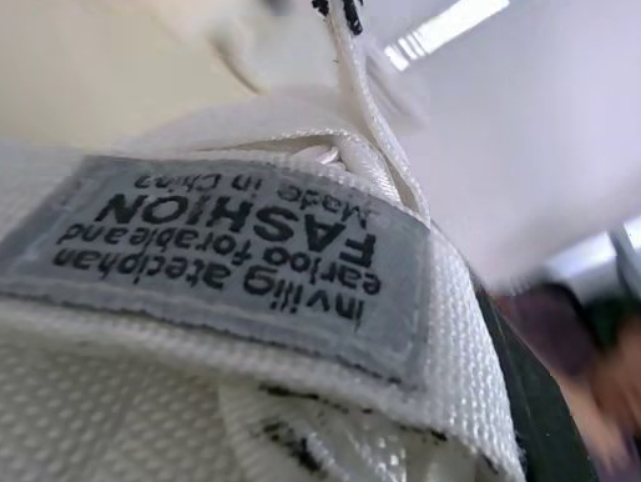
| the spot at [252, 59] depth (from camera) | 16 inches. |
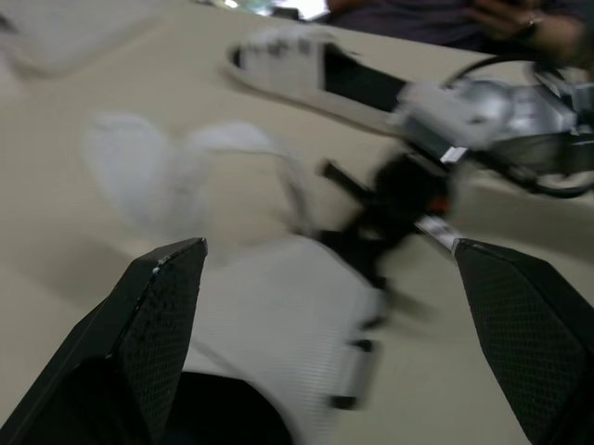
| the spot at [400, 22] depth (from camera) | 35 inches. |
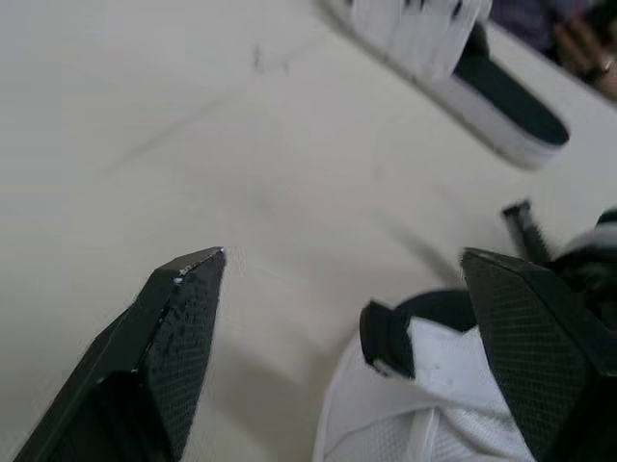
| the spot at [442, 108] depth (from camera) | 13 inches. |
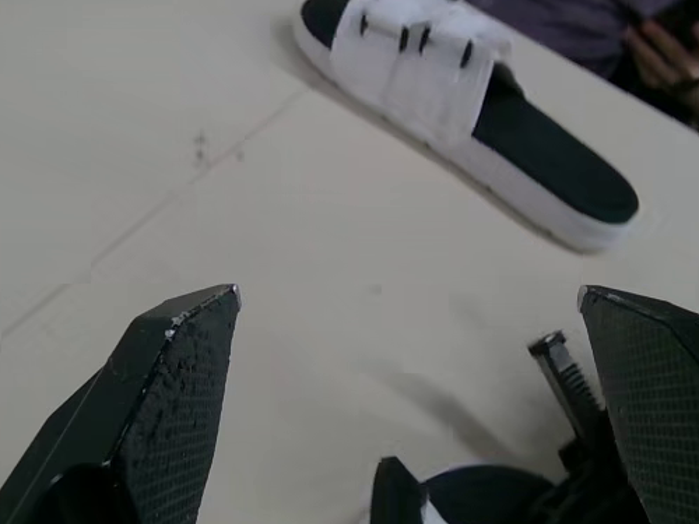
| the spot at [446, 91] depth (from camera) | 13 inches. |
